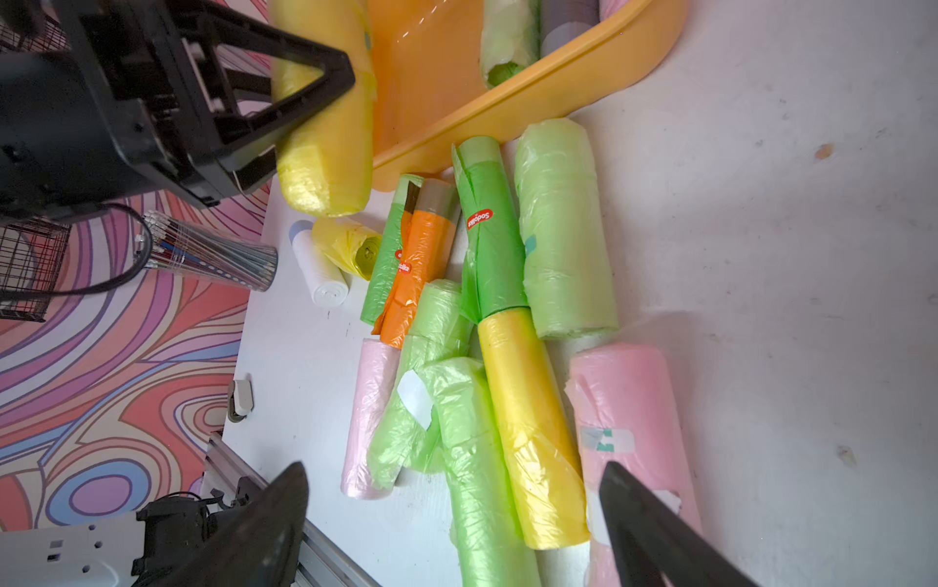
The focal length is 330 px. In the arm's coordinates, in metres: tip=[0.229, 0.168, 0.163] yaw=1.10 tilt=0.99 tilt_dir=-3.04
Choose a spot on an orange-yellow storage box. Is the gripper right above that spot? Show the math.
Orange-yellow storage box: at (532, 96)
Where the gripper would land: (584, 449)
Error right in the picture ≈ -0.006 m
Error up in the picture ≈ 0.217 m
Picture right, in the arm's axes = (cos(yaw), sin(yaw)) = (cos(1.10), sin(1.10)) = (0.454, 0.891)
Picture up, in the arm's axes = (-sin(yaw), cos(yaw)) = (-0.891, 0.454)
Move = error right × picture right + error up × picture up = -0.006 × (0.454, 0.891) + 0.217 × (-0.891, 0.454) = (-0.196, 0.093) m
Target = tip + move = (0.229, 0.168) + (-0.196, 0.093) = (0.033, 0.261) m
Length of the move = √((-0.196)² + 0.093²) = 0.217 m
Lined up (within 0.02 m)? 0.217 ≥ 0.02, so no
